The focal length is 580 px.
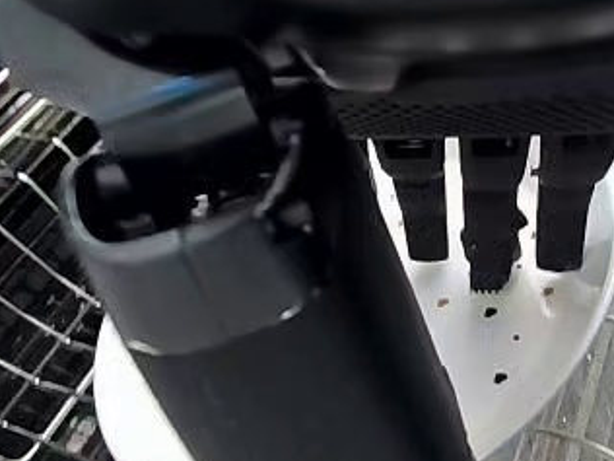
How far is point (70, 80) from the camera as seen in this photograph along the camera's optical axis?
6.3cm

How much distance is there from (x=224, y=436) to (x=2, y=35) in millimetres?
45

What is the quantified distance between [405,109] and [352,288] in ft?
0.071

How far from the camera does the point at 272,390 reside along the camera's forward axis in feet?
0.213

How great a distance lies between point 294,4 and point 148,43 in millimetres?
15

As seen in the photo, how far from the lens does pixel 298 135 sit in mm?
63

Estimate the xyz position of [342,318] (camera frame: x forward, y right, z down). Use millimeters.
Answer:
(65, 4, 10)

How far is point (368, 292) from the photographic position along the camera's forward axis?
6.7cm

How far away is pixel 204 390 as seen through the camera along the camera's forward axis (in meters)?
0.065

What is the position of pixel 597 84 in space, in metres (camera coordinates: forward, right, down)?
(0.056, 0.029, -0.015)

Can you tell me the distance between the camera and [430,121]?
0.069m

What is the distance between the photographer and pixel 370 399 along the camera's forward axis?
69mm

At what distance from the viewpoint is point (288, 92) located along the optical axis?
64mm

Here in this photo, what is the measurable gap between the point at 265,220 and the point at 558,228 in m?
0.108

